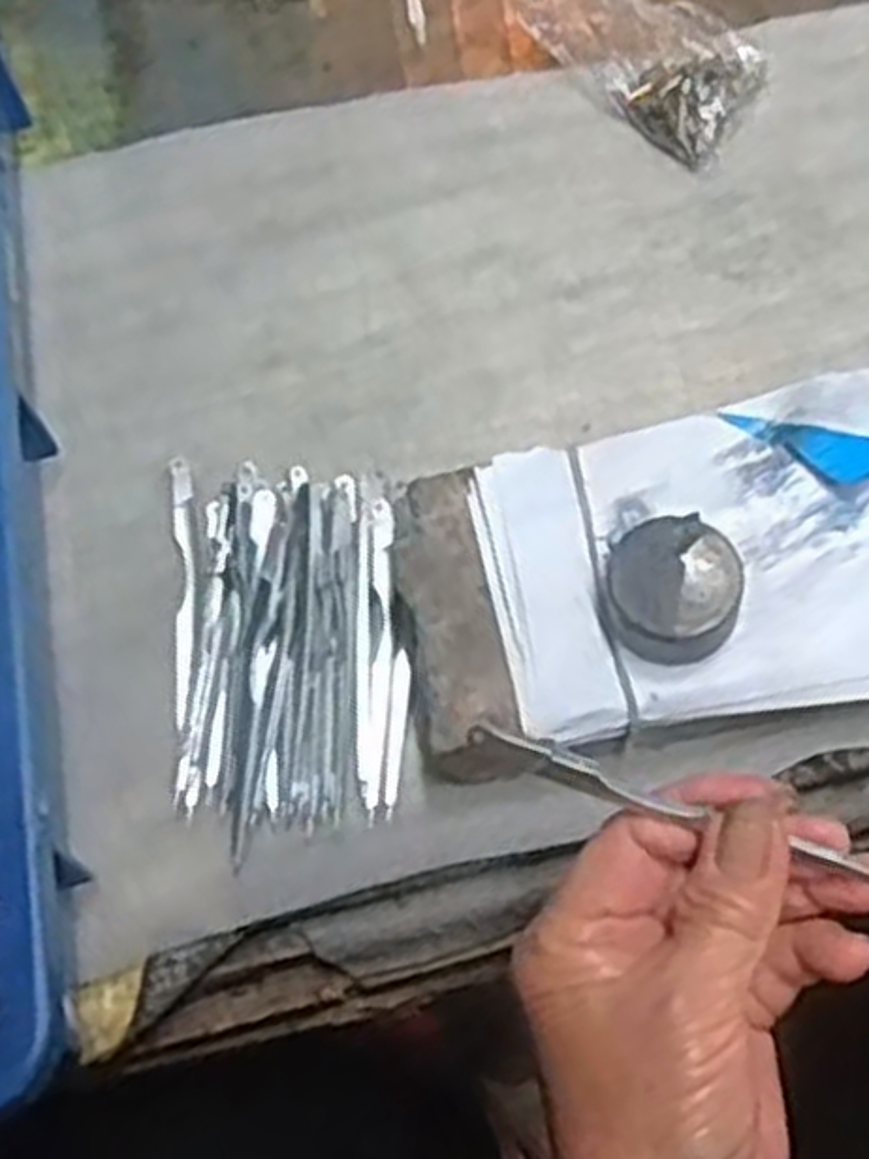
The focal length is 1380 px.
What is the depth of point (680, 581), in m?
0.386
